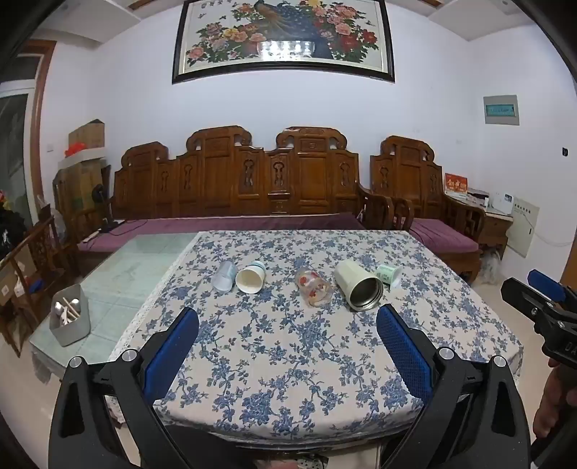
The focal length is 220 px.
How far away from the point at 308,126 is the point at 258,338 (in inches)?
60.07

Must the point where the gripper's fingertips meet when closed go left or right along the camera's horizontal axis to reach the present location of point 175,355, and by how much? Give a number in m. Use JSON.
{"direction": "left", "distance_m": 0.051}

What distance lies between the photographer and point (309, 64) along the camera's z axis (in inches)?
50.29

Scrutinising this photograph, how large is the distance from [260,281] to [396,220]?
1.000 metres

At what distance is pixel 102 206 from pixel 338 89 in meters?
2.137

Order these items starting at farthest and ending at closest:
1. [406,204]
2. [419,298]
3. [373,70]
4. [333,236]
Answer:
[373,70], [406,204], [333,236], [419,298]

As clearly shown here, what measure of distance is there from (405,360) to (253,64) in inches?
74.64

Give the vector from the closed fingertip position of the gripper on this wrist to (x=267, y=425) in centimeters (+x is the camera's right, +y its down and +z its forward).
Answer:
(-3.1, 23.6, 12.0)

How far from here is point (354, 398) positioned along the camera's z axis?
0.291m

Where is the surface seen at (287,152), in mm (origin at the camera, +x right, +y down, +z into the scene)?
(-5, -678, 1525)

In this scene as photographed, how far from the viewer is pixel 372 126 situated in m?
1.470

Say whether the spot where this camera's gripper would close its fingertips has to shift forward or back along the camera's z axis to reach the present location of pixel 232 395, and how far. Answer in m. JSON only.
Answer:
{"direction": "forward", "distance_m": 0.167}

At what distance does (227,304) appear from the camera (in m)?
0.523

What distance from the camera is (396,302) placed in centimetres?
51.9

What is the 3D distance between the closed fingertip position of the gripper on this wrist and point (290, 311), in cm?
39.4

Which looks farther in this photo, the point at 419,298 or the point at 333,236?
the point at 333,236

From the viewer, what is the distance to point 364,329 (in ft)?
1.444

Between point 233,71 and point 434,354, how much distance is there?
1.909m

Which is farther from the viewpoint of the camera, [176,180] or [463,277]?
[176,180]

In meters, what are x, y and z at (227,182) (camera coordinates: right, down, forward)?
(-0.449, -0.463, 1.559)

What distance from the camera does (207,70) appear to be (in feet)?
4.151

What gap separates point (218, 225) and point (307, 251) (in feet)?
2.644

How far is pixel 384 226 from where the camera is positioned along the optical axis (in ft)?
3.598

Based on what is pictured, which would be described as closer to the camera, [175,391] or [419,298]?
[175,391]

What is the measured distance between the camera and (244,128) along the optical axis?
1.481 metres

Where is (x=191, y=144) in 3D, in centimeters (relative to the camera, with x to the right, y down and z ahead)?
(-75.4, -78.4, 149.0)

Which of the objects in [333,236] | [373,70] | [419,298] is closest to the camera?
[419,298]
